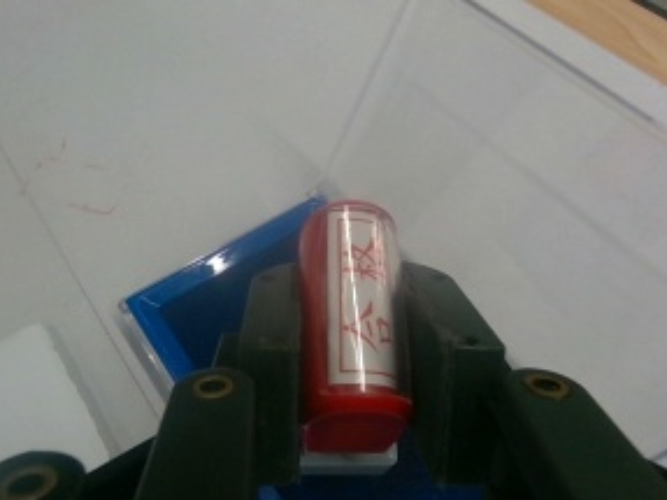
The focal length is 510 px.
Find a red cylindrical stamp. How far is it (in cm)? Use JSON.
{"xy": [354, 363], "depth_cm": 8.5}
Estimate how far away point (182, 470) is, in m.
0.055
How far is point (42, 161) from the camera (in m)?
0.223
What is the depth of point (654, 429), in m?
0.169
